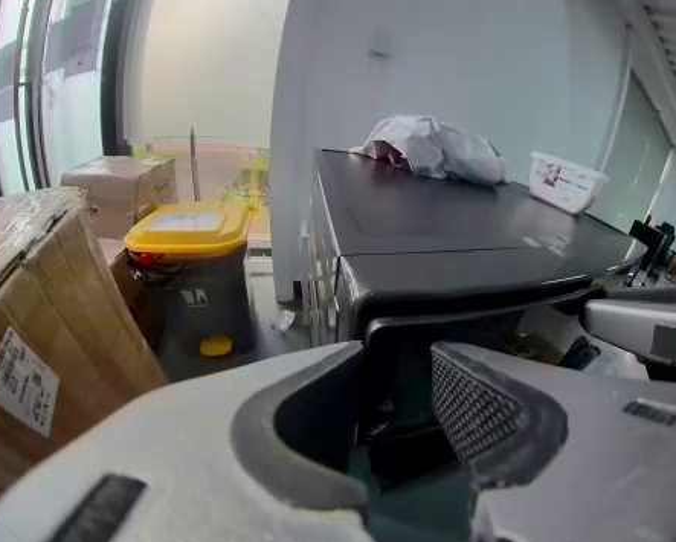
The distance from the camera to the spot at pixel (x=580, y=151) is 91.5 cm.
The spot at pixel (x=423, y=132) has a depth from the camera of 31.8 cm.
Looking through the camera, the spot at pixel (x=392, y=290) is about 11.5 cm away.
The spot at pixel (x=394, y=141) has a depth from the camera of 32.7 cm.
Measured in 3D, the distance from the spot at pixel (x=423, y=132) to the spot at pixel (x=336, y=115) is 59.2 cm.
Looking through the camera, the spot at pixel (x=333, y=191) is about 21.3 cm away.
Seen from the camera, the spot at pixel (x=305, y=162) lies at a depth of 85.9 cm.
